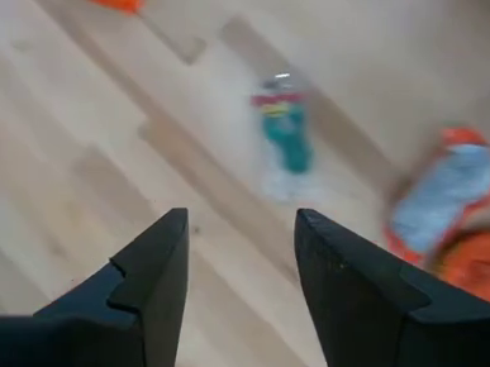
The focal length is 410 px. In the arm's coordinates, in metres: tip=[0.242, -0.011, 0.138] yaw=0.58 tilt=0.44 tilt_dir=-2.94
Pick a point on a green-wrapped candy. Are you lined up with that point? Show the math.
Green-wrapped candy: at (288, 138)
Going straight down, the gripper lands at: (330, 148)
Offset right in the image ~ -0.023 m
Offset up in the image ~ 0.005 m
Image right, in the arm's axes = (cos(yaw), sin(yaw)) = (cos(0.58), sin(0.58)) = (0.836, 0.548)
Image up, in the arm's axes = (-sin(yaw), cos(yaw)) = (-0.548, 0.836)
Move = offset right * image right + offset up * image up = -0.023 * (0.836, 0.548) + 0.005 * (-0.548, 0.836) = (-0.022, -0.008) m
New position = tip + move = (0.242, -0.011) + (-0.022, -0.008) = (0.220, -0.019) m
Distance to move = sqrt((-0.022)**2 + (-0.008)**2) = 0.023 m
Lined up (within 0.02 m)? 0.023 >= 0.02, so no
